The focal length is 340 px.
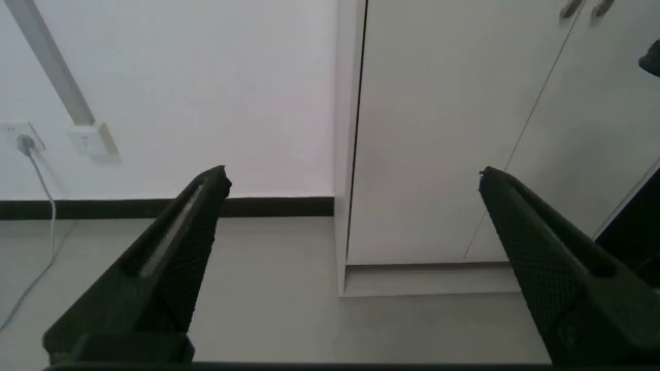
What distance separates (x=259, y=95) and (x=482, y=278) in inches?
22.46

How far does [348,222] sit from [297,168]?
244 millimetres

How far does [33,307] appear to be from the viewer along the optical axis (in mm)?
621

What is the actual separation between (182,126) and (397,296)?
0.53 metres

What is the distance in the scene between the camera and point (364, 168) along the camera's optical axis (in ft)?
1.43

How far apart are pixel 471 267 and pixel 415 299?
0.14 m

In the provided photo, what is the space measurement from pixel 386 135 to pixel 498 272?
0.47m

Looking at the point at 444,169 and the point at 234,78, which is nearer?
the point at 444,169

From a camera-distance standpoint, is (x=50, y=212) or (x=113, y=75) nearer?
(x=113, y=75)

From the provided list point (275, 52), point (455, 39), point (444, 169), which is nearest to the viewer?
point (455, 39)

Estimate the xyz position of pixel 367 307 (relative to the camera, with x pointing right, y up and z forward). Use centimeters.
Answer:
(7.6, -22.8, 64.4)

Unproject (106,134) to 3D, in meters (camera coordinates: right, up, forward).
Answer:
(-0.419, 0.104, 0.629)

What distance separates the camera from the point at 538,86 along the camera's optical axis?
14.70 inches

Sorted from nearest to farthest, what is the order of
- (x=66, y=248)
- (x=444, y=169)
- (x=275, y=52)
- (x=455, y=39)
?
(x=455, y=39)
(x=444, y=169)
(x=275, y=52)
(x=66, y=248)

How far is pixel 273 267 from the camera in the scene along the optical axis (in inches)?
27.42

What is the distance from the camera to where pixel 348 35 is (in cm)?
36.9

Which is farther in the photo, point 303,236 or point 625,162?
point 303,236

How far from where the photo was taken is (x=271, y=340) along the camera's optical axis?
1.943 ft

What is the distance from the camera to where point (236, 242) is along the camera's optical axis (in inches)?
28.82

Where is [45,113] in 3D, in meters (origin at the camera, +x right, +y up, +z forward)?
(-0.514, 0.137, 0.604)

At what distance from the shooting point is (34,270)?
0.67 meters

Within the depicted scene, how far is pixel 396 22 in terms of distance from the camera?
32.1 cm

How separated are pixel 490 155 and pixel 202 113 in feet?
1.61
